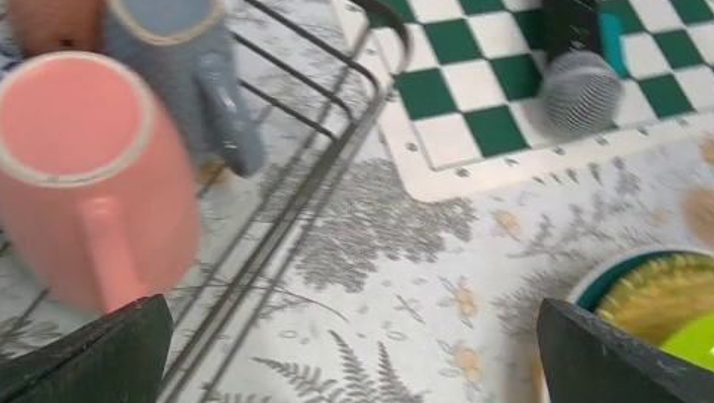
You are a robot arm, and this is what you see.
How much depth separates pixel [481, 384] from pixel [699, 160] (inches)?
4.2 in.
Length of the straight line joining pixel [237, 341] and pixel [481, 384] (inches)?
5.3 in.
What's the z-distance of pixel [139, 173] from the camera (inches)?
8.8 in.
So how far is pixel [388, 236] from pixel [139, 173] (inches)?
7.1 in.
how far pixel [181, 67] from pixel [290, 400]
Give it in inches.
6.8 in.
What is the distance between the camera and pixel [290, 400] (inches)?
12.7 in.
